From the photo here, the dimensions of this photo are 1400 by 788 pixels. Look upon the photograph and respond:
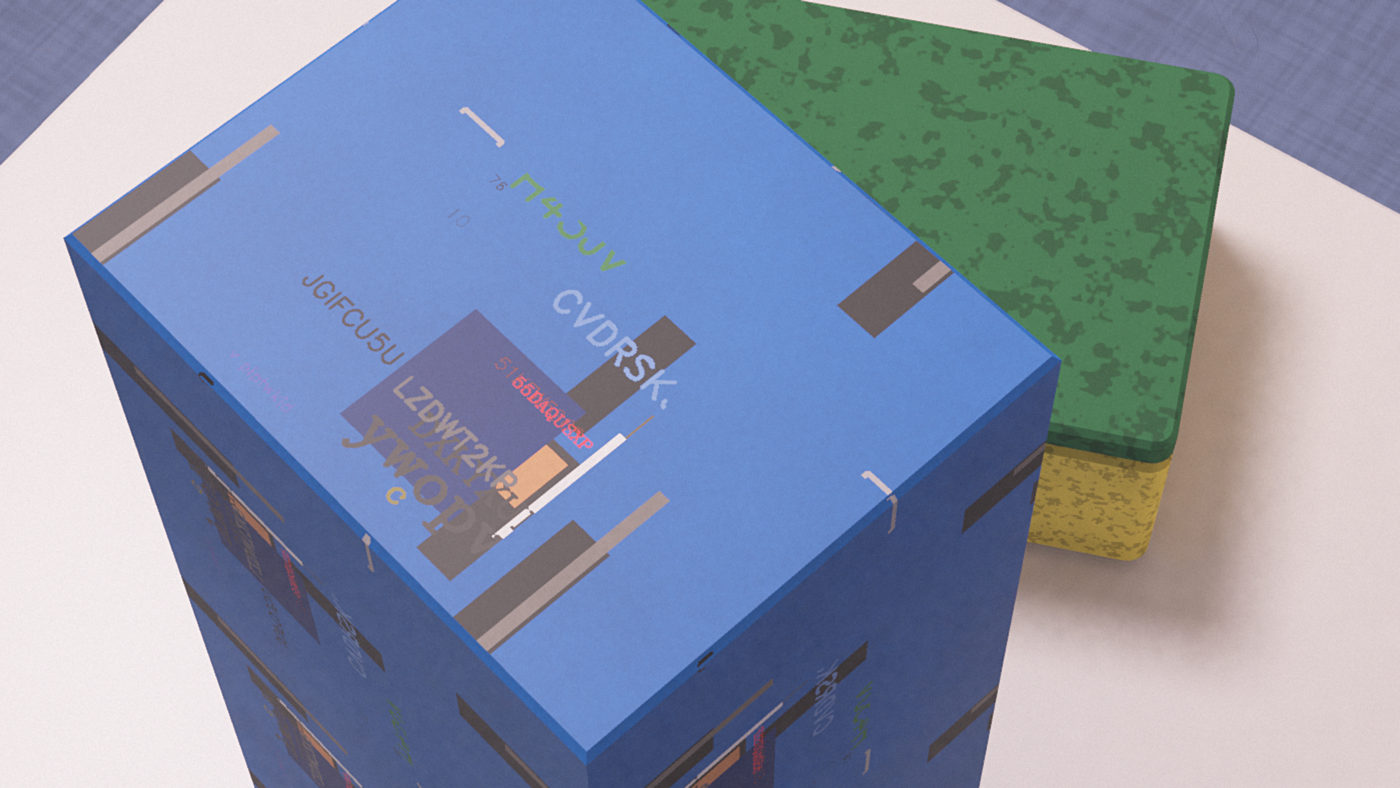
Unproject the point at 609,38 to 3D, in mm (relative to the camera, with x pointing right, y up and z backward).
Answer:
(-10, 39, -325)

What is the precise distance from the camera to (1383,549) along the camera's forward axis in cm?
48.2

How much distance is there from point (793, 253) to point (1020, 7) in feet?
4.45

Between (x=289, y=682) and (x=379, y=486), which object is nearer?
(x=379, y=486)

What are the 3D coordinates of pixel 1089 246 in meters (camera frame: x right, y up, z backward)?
(0.062, 0.023, -0.465)

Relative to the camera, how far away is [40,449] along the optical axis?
493 millimetres

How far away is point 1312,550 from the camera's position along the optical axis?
0.48 meters

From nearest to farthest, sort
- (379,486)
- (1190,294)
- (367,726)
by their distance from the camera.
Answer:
(379,486) < (367,726) < (1190,294)

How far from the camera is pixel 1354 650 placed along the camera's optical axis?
18.60 inches

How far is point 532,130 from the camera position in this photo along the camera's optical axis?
319 millimetres

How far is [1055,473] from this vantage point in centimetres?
46.0

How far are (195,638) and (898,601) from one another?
0.19 meters

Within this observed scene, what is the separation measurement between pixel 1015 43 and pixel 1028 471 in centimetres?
17.7

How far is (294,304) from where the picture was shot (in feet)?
1.01

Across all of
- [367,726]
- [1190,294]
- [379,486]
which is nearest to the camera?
[379,486]

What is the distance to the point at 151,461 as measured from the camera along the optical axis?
35.0cm

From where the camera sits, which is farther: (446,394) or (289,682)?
(289,682)

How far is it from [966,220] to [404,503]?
0.19 meters

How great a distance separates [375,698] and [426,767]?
0.01 m

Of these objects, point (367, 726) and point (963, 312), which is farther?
point (367, 726)

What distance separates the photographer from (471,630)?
288 millimetres

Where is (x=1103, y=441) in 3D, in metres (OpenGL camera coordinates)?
(0.061, -0.007, -0.448)

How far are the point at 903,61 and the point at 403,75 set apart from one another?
17.5cm
